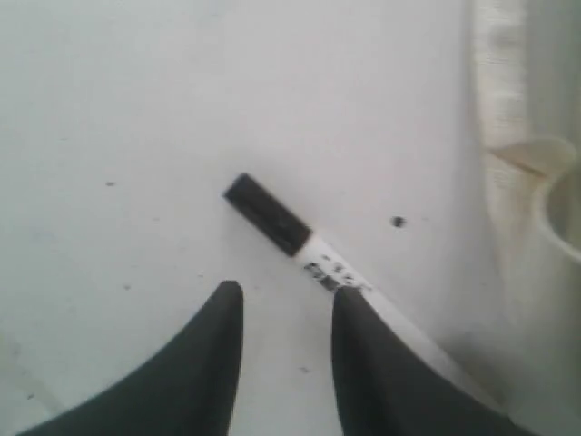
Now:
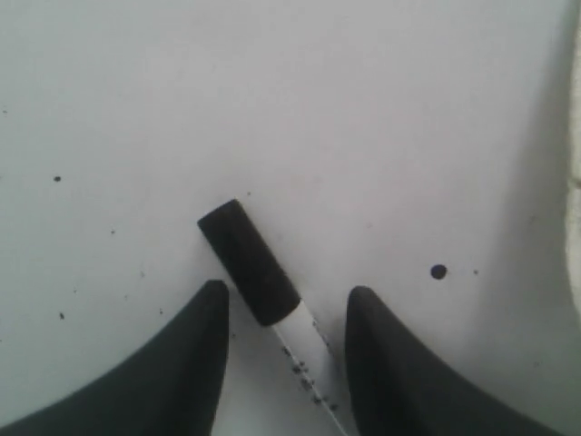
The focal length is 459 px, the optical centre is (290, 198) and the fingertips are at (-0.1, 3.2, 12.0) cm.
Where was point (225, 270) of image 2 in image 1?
[250, 224]
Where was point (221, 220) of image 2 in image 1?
[238, 190]
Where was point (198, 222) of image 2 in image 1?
[221, 195]
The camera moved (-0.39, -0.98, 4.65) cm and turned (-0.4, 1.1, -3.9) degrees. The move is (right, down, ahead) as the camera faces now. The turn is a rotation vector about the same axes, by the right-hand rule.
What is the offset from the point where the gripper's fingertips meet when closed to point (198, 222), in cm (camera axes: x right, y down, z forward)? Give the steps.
Same point in image 1: (221, 195)
Lens distortion: small
With the camera's turn undone = (221, 195) rotated by (0.4, -1.1, 3.9) degrees = (212, 187)
Shift in y = 187 − 222 = -35 px
Pixels from centre = 187 − 198 = -11 px
Depth = (focal length × move down − pixels from centre × move ahead) / shift = (459 × (-0.98) − (-11) × 4.65) / (-35) = (-449.82 − (-51.15)) / (-35) = -398.67 / (-35) = 11.4 cm
Right of the camera = (x − centre x) × depth / focal length = (198 − 290) × 11.4 / 459 = -2.3 cm
Down from the camera = (y − centre y) × depth / focal length = (222 − 198) × 11.4 / 459 = 0.6 cm
Offset = (right, down, depth) − fingertips = (-2.3, 0.6, 11.4) − (-0.1, 3.2, 12.0) = (-2.2, -2.6, -0.6) cm
Between the fingers? no
